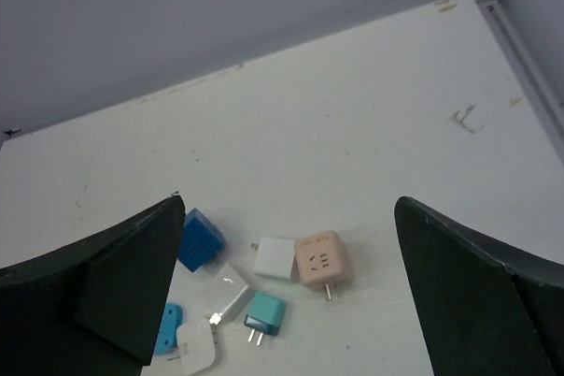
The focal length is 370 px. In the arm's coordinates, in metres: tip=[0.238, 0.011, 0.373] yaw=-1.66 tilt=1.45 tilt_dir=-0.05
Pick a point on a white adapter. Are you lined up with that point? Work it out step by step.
White adapter: pixel (275, 257)
Where the gripper would land if lowered vertically: (391, 329)
Gap right in the picture ≈ -0.135 m
Gap up in the picture ≈ 0.090 m
Picture right, in the arm's axes = (cos(yaw), sin(yaw)) = (cos(-1.66), sin(-1.66)) = (-0.089, -0.996)
Picture up, in the arm's axes = (-sin(yaw), cos(yaw)) = (0.996, -0.089)
Move = gap right × picture right + gap up × picture up = -0.135 × (-0.089, -0.996) + 0.090 × (0.996, -0.089) = (0.102, 0.126) m
New position = tip + move = (0.238, 0.011) + (0.102, 0.126) = (0.340, 0.137) m
Length of the move = √(0.102² + 0.126²) = 0.162 m
Lined up (within 0.02 m)? 0.162 ≥ 0.02, so no
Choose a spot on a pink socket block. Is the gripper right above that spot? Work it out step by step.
Pink socket block: pixel (320, 253)
Where the gripper would land if lowered vertically: (391, 329)
Gap right in the picture ≈ -0.066 m
Gap up in the picture ≈ 0.080 m
Picture right, in the arm's axes = (cos(yaw), sin(yaw)) = (cos(-1.66), sin(-1.66)) = (-0.089, -0.996)
Picture up, in the arm's axes = (-sin(yaw), cos(yaw)) = (0.996, -0.089)
Move = gap right × picture right + gap up × picture up = -0.066 × (-0.089, -0.996) + 0.080 × (0.996, -0.089) = (0.086, 0.059) m
New position = tip + move = (0.238, 0.011) + (0.086, 0.059) = (0.324, 0.070) m
Length of the move = √(0.086² + 0.059²) = 0.104 m
Lined up (within 0.02 m)? 0.104 ≥ 0.02, so no
